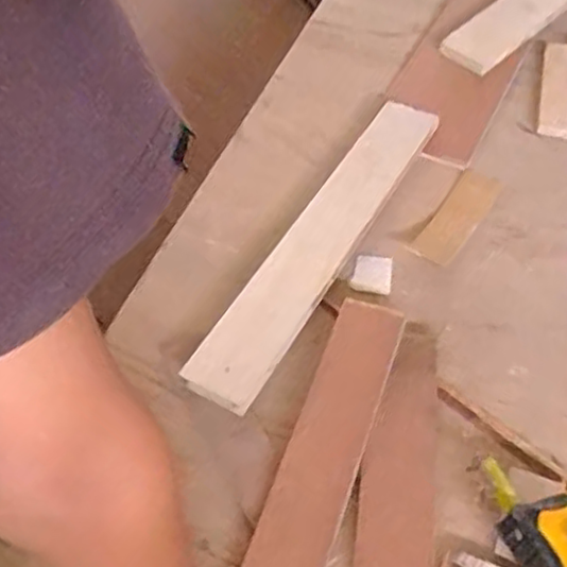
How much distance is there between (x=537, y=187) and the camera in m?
0.789

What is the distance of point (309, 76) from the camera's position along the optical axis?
91.4cm

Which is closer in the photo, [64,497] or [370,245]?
[64,497]

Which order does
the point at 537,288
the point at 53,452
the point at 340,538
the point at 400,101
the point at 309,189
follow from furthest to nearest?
the point at 400,101 → the point at 309,189 → the point at 537,288 → the point at 340,538 → the point at 53,452

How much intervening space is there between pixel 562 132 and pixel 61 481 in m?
0.723

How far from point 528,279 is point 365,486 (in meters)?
0.277

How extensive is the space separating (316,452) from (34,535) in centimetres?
32.6

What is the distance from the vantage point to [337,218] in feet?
2.450

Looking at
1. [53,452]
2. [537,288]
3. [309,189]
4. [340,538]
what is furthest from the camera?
[309,189]

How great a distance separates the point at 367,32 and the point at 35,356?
0.827m

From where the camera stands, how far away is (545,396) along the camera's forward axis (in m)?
0.646

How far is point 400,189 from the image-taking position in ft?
2.573

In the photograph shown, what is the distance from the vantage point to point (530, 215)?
0.774 metres

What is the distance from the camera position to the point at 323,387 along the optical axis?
0.636 m

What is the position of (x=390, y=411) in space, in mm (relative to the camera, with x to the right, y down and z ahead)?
(91, 109, 629)

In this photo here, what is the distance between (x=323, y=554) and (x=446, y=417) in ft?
0.523

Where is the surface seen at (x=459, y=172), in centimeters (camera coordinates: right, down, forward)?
(19.0, -12.0, 78.8)

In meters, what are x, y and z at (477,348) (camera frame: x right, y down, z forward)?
(0.176, 0.059, 0.667)

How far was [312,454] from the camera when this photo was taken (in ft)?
1.975

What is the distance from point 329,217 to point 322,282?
80 millimetres

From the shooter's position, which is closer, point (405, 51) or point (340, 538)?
point (340, 538)

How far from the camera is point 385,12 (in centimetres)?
103.1

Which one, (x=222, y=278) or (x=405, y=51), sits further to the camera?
(x=405, y=51)
